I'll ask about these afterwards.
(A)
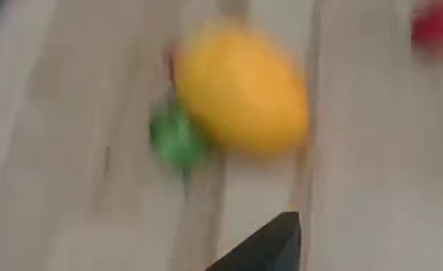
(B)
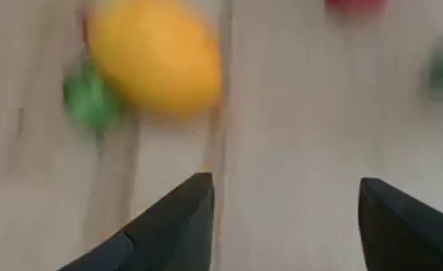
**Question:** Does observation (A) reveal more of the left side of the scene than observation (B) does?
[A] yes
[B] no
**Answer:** A

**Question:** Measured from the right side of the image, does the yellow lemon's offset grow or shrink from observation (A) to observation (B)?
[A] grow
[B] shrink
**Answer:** A

